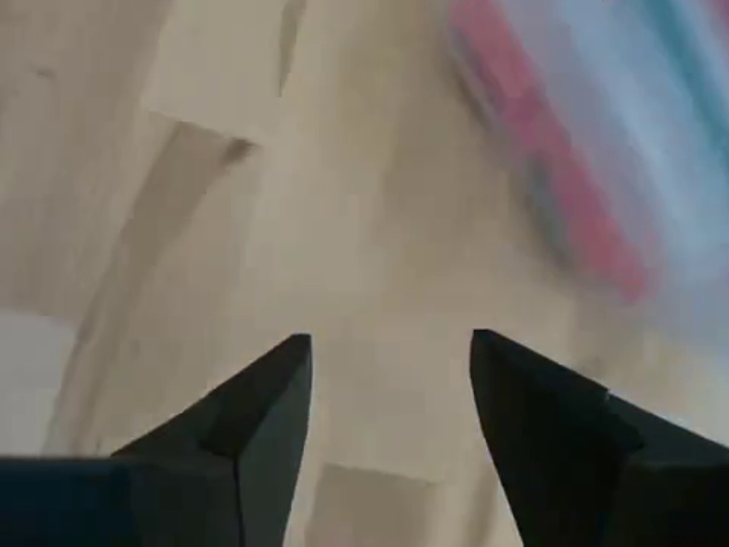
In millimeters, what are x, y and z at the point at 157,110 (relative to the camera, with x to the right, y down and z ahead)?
(-69, -54, 160)

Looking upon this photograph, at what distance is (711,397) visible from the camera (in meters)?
0.219

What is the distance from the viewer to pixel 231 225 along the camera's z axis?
6.53 inches

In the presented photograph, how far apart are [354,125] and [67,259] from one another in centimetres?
10.6

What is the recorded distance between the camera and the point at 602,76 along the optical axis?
0.192 m

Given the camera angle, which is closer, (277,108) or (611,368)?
(277,108)

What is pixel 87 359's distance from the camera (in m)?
0.153

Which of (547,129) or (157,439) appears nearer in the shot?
(157,439)

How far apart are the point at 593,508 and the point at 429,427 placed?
4.80 inches

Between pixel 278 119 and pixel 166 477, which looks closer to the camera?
pixel 166 477

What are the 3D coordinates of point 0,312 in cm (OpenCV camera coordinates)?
(-11.2, 1.2, 14.7)

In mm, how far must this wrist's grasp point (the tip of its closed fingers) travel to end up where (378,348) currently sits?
70

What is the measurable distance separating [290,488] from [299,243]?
0.330ft

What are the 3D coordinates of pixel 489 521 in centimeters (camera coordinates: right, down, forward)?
(4.8, 9.5, 18.9)

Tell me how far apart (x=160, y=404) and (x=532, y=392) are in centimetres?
12.5

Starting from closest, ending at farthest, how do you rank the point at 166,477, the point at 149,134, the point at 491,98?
the point at 166,477 → the point at 149,134 → the point at 491,98

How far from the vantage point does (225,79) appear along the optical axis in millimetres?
166

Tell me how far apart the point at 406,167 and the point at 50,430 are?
147mm

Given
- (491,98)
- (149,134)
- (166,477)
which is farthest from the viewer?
(491,98)

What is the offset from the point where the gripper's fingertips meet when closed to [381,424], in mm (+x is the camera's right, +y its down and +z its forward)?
(-1, 36, 69)

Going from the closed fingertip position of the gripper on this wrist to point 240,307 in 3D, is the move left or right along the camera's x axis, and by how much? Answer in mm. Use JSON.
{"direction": "left", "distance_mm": 50}

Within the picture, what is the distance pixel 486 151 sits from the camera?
0.629 feet

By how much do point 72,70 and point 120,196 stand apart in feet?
0.139

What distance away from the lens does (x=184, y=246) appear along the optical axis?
0.162 m

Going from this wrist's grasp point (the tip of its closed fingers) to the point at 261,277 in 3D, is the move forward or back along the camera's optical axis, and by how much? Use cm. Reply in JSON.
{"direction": "forward", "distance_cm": 5.9}

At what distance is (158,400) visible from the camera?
0.158 metres

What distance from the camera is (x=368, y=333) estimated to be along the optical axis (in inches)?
7.00
